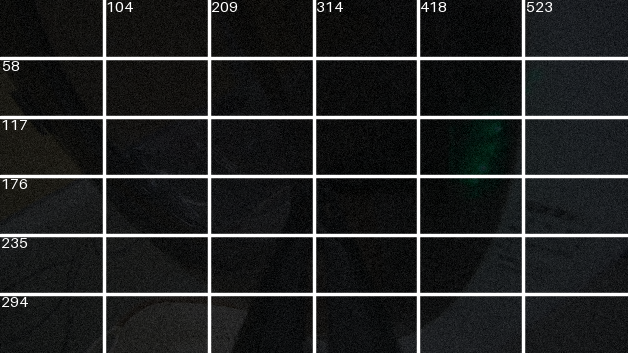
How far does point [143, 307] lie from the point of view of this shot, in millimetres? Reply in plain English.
About 417mm from the camera.
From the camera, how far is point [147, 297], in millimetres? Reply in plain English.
About 590mm.
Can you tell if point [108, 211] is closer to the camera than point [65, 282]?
no
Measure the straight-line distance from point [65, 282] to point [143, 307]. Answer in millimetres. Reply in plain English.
I get 450mm.
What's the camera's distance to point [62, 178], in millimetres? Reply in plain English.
Maybe 825mm.
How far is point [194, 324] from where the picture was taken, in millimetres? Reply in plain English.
Point [194, 324] sits about 469mm away.
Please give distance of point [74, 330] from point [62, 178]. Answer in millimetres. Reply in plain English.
I get 573mm.
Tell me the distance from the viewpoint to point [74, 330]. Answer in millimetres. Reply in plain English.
Around 532mm.
